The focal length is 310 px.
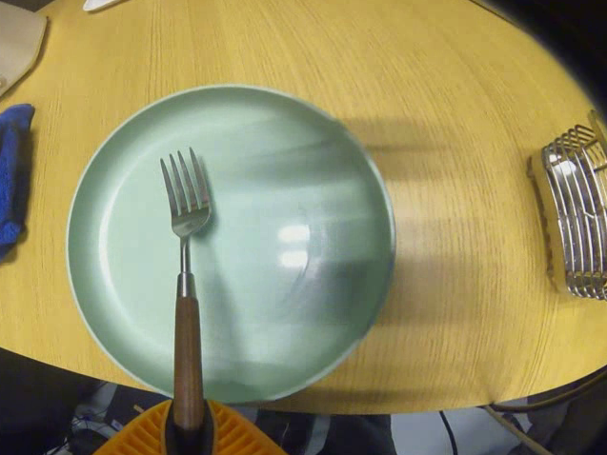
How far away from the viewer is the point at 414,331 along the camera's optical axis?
0.550 ft

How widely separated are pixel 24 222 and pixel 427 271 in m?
0.347

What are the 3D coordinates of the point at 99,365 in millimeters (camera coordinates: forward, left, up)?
(187, 158, -127)

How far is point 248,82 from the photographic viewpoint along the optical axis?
0.204m

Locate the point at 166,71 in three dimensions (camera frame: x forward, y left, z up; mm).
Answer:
(217, 97, 157)

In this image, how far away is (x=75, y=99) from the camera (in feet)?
0.758

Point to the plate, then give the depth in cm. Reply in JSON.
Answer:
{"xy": [109, 307], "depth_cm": 17.8}

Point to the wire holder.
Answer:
(594, 214)

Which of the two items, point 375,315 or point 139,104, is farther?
point 139,104

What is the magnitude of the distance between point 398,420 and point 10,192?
43.03 inches

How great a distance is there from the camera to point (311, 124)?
0.167 m

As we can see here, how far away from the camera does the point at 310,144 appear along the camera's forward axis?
0.171 meters

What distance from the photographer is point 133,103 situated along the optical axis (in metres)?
0.217

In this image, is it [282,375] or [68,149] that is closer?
[282,375]

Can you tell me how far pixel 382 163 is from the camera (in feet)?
0.605

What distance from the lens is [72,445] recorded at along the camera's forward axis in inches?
24.56

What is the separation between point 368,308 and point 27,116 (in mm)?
384

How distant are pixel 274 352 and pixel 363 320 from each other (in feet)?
0.184

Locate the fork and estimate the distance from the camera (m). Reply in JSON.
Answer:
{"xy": [186, 214], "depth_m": 0.168}
